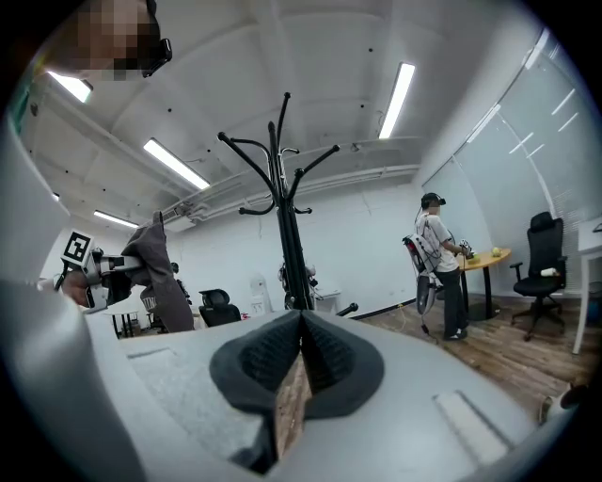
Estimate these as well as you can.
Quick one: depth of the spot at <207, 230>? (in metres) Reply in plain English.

It's about 3.45 metres away.

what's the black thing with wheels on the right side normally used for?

it's an office chair, used for sitting at a desk.

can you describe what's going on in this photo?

it's a fisheye view of a bright room with white walls, long ceiling lights and a wood-look floor. a black stand with curved hooks rises in the middle, and a gray cloth is being held up by another gripper on the left. on the right, someone wearing a backpack-like rig stands at a small round table near a black office chair.

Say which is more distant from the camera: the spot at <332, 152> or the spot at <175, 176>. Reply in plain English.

That's the spot at <175, 176>.

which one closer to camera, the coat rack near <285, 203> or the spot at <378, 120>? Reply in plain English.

The coat rack near <285, 203> sits closer.

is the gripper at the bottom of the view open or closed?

it looks closed, with the tips of its black fingers touching.

